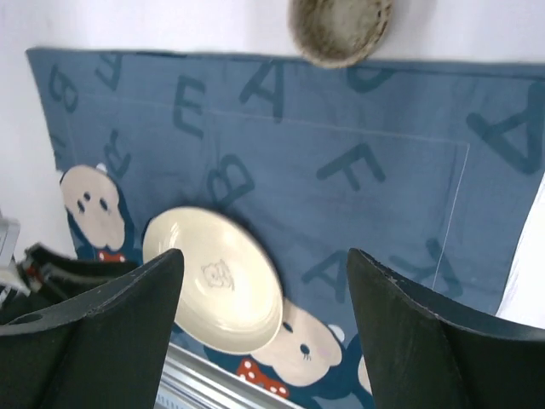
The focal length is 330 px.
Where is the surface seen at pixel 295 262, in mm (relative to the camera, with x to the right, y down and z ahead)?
(25, 58, 355)

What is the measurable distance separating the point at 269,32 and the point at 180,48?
0.100 metres

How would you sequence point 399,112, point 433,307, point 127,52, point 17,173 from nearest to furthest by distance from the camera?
point 433,307 < point 399,112 < point 127,52 < point 17,173

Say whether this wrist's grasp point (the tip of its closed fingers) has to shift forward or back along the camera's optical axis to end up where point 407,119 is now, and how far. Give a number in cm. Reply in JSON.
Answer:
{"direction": "forward", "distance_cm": 11.2}

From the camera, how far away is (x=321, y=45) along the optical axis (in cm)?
26.4

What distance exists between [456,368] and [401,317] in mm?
26

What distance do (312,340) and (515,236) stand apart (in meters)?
0.232

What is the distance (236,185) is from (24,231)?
51.0 cm

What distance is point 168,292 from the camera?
0.124 m

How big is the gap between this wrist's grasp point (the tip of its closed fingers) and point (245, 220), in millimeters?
218

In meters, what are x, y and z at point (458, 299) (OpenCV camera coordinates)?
(0.162, 0.080, 0.289)

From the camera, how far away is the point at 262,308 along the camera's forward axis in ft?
1.301

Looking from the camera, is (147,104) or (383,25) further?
(147,104)

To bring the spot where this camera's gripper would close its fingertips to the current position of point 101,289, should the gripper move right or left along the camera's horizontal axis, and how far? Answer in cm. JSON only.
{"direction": "left", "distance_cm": 4.6}

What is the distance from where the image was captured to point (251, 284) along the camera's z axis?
1.286 feet

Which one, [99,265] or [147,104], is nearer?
[147,104]

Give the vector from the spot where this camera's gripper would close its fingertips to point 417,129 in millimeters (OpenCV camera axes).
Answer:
(117, -81, 111)

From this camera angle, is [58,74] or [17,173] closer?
[58,74]

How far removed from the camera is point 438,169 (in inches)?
10.34

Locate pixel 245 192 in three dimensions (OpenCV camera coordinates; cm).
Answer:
(-2.8, -1.6, 35.4)

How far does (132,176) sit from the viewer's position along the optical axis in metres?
0.427

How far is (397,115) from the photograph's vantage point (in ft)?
0.864

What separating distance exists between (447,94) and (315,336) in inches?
11.03

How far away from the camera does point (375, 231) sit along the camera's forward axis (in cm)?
30.4

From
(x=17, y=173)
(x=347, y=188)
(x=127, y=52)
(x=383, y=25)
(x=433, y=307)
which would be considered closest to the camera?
(x=433, y=307)

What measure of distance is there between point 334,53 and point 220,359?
41.7 centimetres

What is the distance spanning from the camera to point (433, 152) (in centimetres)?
26.0
